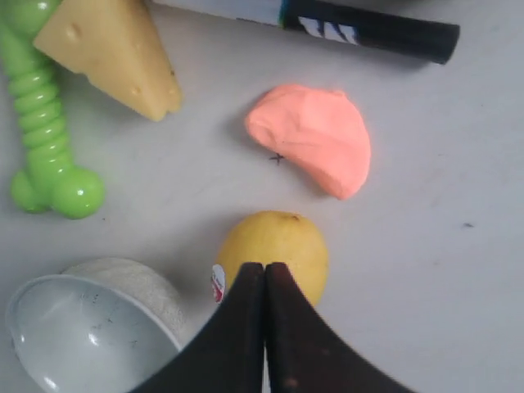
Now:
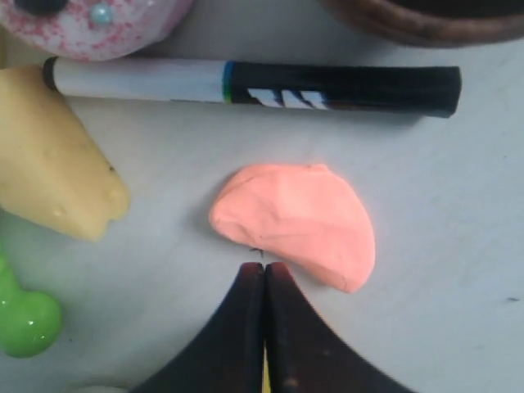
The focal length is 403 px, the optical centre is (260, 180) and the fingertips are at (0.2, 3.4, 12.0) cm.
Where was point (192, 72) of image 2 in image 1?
out of view
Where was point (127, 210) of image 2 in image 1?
[180, 107]
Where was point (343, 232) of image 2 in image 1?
[347, 148]
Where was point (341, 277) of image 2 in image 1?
[338, 185]
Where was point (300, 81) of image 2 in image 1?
[340, 18]
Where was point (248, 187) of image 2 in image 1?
[280, 101]
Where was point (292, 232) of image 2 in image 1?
[308, 141]
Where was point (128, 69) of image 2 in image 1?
out of view
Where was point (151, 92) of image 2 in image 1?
[222, 8]
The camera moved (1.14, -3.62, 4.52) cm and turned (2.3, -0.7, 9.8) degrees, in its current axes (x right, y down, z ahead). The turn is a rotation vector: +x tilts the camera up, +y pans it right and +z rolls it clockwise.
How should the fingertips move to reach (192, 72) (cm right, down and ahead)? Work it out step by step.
Match in image 1: out of view, so can't triangulate
Depth ≈ 14.3 cm
Right of the camera = (x - centre x) · depth / focal length = (192 - 260) · 14.3 / 403 = -2.4 cm
Down from the camera = (y - centre y) · depth / focal length = (72 - 180) · 14.3 / 403 = -3.8 cm
Offset = (right, down, depth) - fingertips = (-2.4, -3.8, 14.3) - (0.2, 3.4, 12.0) = (-2.6, -7.2, 2.3) cm
Between the fingers? no
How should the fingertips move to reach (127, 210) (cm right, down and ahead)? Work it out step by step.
Match in image 1: (180, 107)
Lens distortion: small
Corrected for the turn = (180, 107) rotated by (-2.3, 0.7, -9.8) degrees = (176, 138)
Parallax in y = 138 - 210 = -72 px
Pixels from centre = 138 - 180 = -42 px
Depth = (focal length · move down - pixels from centre · move ahead) / parallax = (403 · (-3.62) - (-42) · 4.52) / (-72) = (-1458.86 - (-189.84)) / (-72) = -1269.02 / (-72) = 17.6 cm
Right of the camera = (x - centre x) · depth / focal length = (127 - 260) · 17.6 / 403 = -5.8 cm
Down from the camera = (y - centre y) · depth / focal length = (210 - 180) · 17.6 / 403 = 1.3 cm
Offset = (right, down, depth) - fingertips = (-5.8, 1.3, 17.6) - (0.2, 3.4, 12.0) = (-6.0, -2.1, 5.6) cm
Between the fingers? no
